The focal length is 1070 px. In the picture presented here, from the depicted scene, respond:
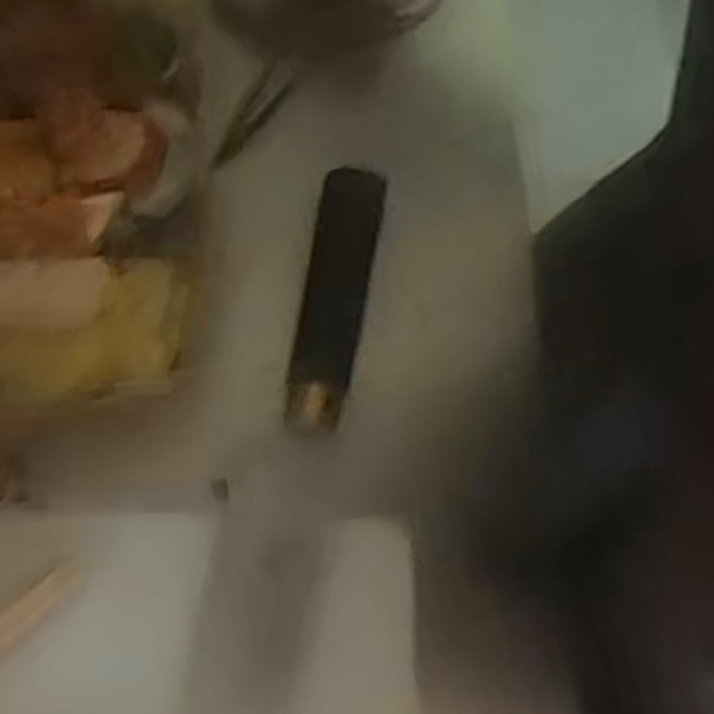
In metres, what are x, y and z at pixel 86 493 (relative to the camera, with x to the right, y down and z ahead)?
(-0.118, 0.060, 0.455)

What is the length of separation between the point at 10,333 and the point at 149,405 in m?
0.069

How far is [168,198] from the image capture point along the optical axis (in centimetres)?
48.6

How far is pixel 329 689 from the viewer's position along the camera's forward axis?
0.461m

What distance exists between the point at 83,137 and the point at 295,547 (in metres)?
0.202

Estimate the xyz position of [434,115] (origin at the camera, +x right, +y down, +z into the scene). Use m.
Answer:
(0.041, -0.136, 0.628)

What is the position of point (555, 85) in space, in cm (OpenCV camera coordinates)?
(11.0, -15.5, 64.7)

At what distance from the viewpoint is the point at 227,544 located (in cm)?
45.3

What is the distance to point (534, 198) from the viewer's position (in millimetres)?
711

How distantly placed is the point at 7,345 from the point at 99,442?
59 mm

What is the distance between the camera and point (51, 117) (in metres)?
0.461

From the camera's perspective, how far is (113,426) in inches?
18.25

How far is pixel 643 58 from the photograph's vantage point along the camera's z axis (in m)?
0.650

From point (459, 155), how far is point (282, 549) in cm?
30.2

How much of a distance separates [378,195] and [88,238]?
0.131 metres

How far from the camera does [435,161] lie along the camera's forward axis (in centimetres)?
65.7

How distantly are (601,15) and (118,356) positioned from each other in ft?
1.107

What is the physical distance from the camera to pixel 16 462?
0.450 meters
